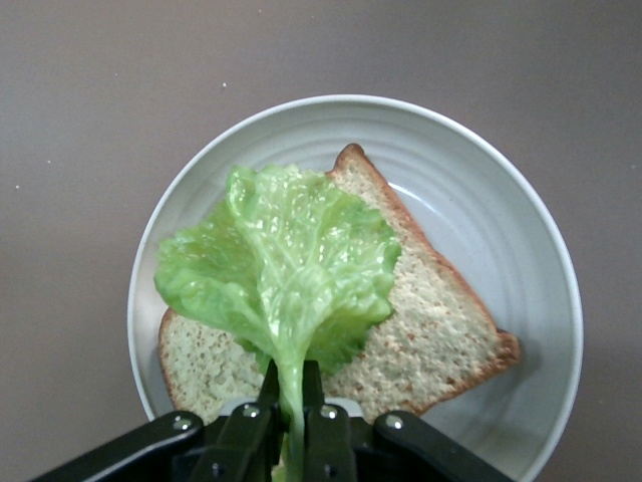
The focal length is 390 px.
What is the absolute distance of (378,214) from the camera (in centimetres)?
16.5

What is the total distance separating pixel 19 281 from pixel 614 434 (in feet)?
1.07

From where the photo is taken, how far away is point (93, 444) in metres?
0.22

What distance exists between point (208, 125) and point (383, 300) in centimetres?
13.8

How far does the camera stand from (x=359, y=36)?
199mm

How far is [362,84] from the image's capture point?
198 mm

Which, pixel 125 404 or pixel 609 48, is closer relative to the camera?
pixel 609 48

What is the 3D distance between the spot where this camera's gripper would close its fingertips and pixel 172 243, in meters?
0.08

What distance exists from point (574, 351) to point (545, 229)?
48mm

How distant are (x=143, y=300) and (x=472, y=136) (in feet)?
0.58

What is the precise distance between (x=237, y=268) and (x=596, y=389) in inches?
6.46

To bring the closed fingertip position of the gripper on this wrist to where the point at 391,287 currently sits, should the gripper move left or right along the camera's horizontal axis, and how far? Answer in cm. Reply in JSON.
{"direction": "right", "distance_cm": 3.8}

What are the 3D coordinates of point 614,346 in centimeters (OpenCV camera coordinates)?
(12.7, 4.5, 16.8)

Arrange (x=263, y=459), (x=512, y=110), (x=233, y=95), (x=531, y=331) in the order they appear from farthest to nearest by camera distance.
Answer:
(x=233, y=95), (x=512, y=110), (x=531, y=331), (x=263, y=459)

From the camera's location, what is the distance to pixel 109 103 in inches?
9.02

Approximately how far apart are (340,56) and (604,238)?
0.501 feet

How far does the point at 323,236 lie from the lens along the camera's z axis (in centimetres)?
16.1

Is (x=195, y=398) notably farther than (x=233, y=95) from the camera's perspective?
No

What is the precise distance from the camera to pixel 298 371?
0.14 meters

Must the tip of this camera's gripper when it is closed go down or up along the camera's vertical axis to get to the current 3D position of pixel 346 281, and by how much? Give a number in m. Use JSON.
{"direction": "up", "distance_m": 0.044}

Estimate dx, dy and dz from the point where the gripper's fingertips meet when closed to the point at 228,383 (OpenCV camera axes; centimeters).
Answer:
(-3.3, 0.5, 1.6)

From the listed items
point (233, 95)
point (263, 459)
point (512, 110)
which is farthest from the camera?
point (233, 95)

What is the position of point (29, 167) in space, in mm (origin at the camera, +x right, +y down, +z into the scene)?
(-183, -47, 239)

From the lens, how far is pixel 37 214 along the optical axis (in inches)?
9.30

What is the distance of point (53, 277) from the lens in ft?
0.76

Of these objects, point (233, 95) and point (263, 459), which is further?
point (233, 95)

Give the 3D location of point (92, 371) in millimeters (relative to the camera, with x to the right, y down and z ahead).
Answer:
(-133, 74, 223)
